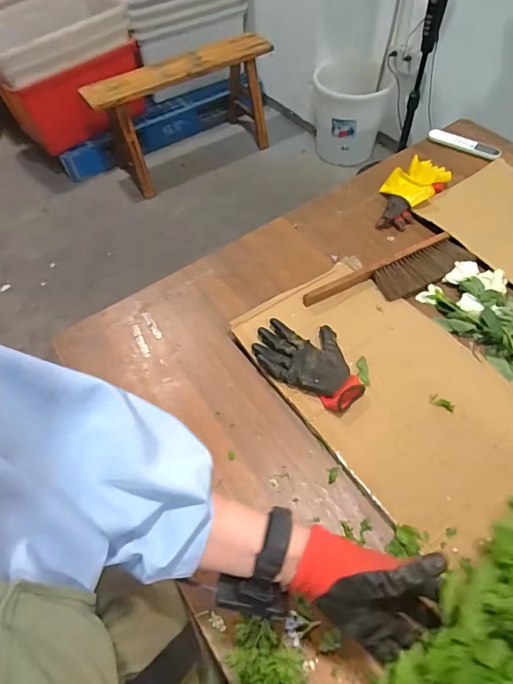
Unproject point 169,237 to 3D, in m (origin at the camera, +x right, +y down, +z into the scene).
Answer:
(-0.431, -0.518, 2.107)

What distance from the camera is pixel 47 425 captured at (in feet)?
0.996

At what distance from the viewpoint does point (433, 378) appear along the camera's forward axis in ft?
2.436

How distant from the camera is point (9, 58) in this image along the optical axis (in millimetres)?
1908

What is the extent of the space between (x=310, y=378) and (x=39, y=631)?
0.533 metres

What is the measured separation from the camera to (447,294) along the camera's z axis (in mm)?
871

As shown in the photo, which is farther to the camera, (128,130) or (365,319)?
(128,130)

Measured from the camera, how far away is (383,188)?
108.2 centimetres

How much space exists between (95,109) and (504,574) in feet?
7.833

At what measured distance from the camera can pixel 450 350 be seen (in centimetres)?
78.2

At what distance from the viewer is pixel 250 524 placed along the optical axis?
1.351 ft

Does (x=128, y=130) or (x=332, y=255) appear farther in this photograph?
(x=128, y=130)

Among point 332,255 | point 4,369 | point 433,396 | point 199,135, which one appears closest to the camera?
point 4,369

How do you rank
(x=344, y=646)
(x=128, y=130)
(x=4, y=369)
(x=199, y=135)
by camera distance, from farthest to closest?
(x=199, y=135) → (x=128, y=130) → (x=344, y=646) → (x=4, y=369)

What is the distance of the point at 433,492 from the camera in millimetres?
636

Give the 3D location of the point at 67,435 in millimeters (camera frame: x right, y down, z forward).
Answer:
(-140, 70, 318)

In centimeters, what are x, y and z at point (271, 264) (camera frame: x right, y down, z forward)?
(3.3, -16.8, 92.3)

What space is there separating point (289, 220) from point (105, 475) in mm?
773

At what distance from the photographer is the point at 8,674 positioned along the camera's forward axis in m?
0.218

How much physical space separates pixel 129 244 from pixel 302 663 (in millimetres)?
1844

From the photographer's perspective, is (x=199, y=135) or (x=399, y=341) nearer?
(x=399, y=341)

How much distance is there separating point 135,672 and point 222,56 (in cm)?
284.7

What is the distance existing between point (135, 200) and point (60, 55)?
2.445ft
